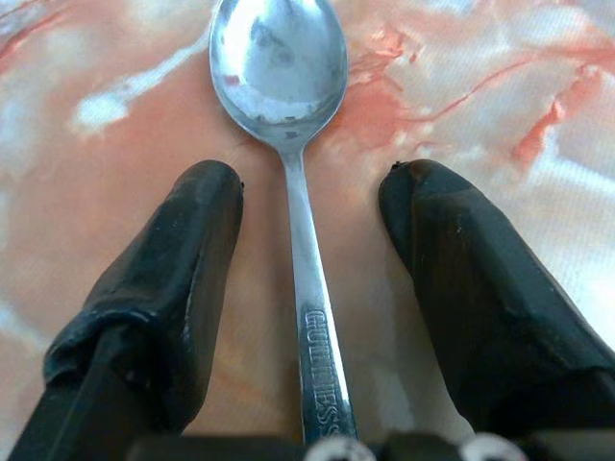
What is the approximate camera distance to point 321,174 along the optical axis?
0.11 m

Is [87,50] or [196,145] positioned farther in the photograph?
[87,50]

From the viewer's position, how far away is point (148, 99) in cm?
12.3

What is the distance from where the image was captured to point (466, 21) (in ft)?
0.43

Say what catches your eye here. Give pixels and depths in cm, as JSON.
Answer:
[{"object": "steel spoon", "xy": [293, 173], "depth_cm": 10.1}]

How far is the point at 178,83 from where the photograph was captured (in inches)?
4.89

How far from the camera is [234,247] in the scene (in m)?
0.10

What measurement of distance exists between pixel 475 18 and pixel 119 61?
0.403ft

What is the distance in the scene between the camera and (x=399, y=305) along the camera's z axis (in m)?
0.09

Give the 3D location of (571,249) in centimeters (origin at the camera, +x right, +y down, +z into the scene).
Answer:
(6.3, 0.5, 9.1)

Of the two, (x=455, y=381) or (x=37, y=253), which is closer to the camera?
(x=455, y=381)

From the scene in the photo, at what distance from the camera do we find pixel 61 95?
127mm

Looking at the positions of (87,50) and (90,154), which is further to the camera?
(87,50)

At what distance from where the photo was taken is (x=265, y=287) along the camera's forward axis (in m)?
0.09

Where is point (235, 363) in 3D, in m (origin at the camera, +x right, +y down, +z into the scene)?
(-0.015, 0.029, 0.083)

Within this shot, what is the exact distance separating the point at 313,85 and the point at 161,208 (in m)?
0.07

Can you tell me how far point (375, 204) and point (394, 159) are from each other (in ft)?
0.05

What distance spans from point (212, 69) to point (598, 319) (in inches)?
4.80
